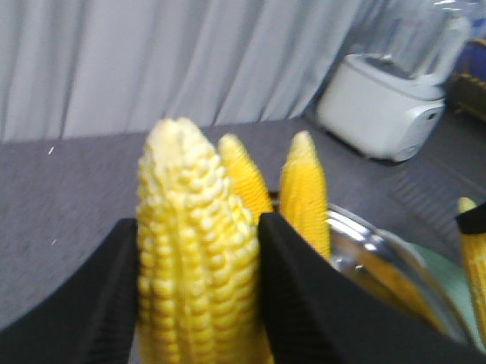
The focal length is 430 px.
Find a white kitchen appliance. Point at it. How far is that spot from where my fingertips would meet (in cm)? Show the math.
Where the fingertips would meet: at (197, 243), depth ≈ 12.0 cm
White kitchen appliance: at (382, 104), depth ≈ 85.8 cm
Forward = object depth − fingertip depth = 85.8 − 12.0 = 73.8 cm
Right of the fingertips ≈ 36.6 cm
Down from the fingertips ≈ -9.2 cm
Total distance = √(forward² + right² + down²) = √(73.8² + 36.6² + (-9.2)²) = 82.9 cm
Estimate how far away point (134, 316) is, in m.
0.11
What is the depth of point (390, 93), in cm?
84.5
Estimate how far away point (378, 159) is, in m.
0.94
